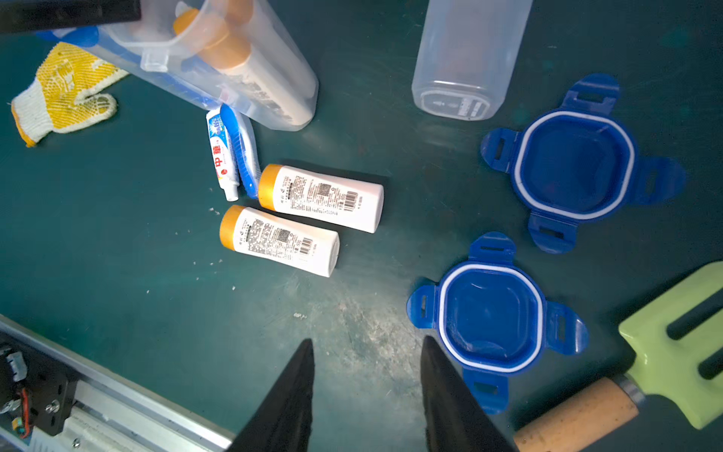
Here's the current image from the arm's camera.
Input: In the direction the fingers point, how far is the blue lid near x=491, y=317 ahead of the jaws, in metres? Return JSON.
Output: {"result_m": 0.088}
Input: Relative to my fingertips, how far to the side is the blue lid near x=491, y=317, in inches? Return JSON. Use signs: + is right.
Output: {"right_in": 4.1}
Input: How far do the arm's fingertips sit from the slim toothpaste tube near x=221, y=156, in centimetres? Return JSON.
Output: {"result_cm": 24.2}
